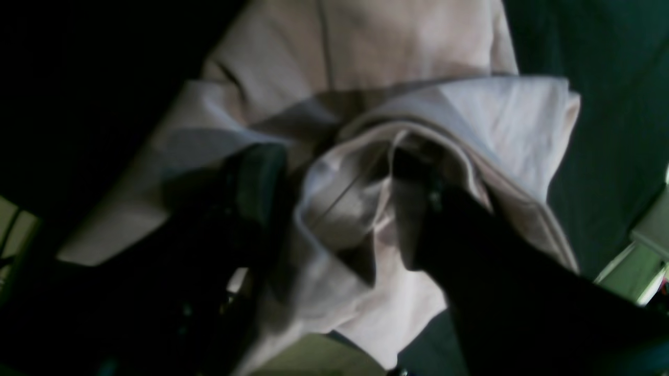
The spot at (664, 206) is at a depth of 17.3 inches.
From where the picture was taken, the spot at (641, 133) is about 12.3 inches away.
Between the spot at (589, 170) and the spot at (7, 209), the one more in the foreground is the spot at (7, 209).
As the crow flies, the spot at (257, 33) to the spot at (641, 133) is 16.7 inches.
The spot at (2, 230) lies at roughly 4.2 inches from the camera.
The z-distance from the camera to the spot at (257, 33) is 3.8 inches.
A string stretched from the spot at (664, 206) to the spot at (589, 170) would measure 11.4 inches.
